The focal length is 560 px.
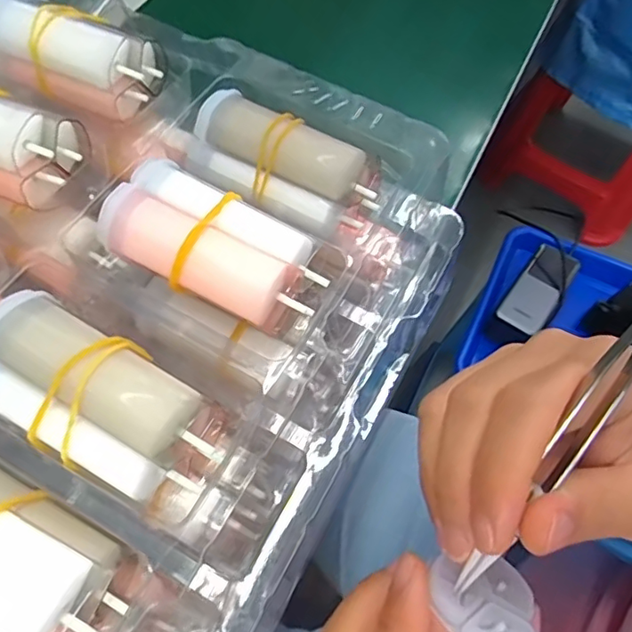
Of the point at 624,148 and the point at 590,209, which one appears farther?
the point at 624,148

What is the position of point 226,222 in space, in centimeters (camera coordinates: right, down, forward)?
(-2.8, -2.9, 17.5)

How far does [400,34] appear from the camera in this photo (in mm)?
765

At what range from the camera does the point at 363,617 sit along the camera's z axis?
7.01 inches

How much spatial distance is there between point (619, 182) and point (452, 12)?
2.408ft

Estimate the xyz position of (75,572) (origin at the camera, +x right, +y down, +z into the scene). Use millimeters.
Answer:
(-57, 61, 133)

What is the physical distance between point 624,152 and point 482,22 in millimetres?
978

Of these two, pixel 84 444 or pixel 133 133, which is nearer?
pixel 84 444

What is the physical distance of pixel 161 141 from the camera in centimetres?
23.5

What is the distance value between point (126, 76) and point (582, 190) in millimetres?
1223

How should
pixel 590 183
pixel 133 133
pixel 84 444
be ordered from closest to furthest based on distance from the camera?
pixel 84 444 < pixel 133 133 < pixel 590 183

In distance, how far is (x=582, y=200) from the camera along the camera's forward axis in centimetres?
125.1

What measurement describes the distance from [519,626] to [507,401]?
69mm

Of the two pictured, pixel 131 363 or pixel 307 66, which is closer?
pixel 131 363

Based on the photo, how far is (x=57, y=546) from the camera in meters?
0.135

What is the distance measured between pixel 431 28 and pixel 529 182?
2.031 feet

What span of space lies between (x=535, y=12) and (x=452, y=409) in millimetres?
588

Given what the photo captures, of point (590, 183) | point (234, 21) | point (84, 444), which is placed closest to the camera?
point (84, 444)

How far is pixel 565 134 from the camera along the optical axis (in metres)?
1.473

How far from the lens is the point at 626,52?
1013mm

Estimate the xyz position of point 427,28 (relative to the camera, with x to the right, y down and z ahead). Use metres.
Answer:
(0.145, -0.373, 0.725)

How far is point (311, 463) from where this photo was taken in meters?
0.188

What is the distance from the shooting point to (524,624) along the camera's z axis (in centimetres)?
16.9
